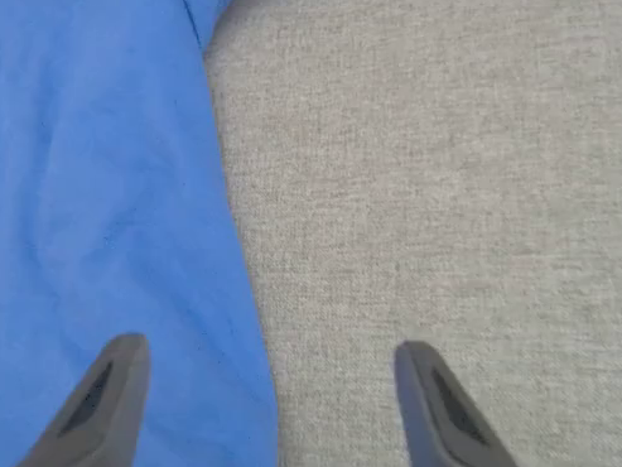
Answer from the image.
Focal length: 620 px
* **depth at the blue T-shirt at pixel (9, 225):** 24 cm
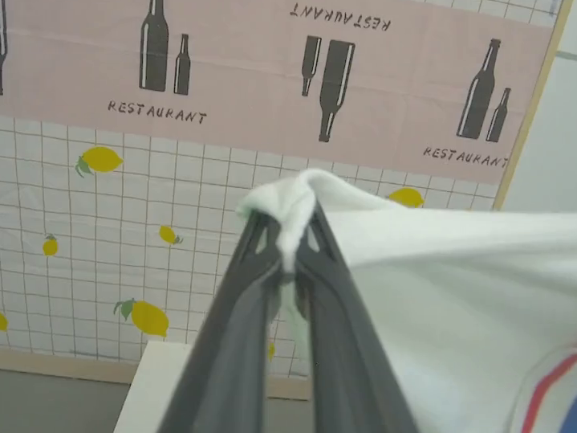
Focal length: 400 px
* **depth at the patterned wall panel at pixel (162, 59):** 63 cm
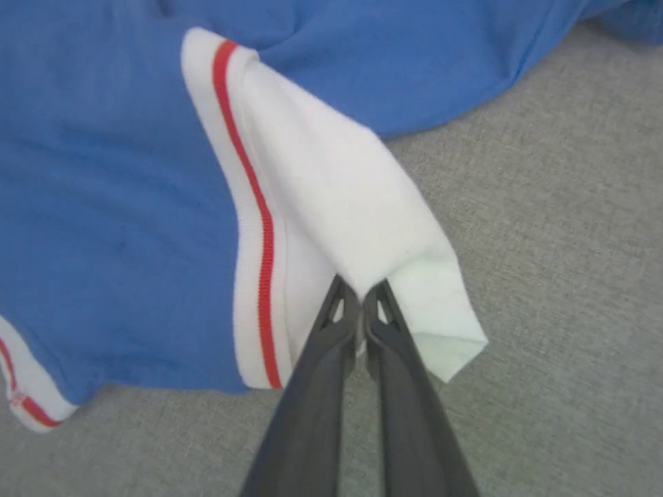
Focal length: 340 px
* **depth at the white sleeve at pixel (347, 199):** 11 cm
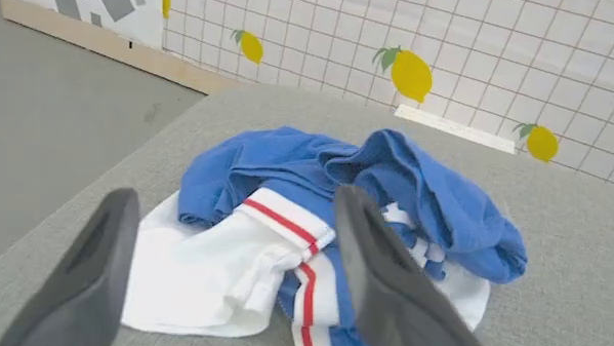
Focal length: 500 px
* **depth at point (44, 343):** 7 cm
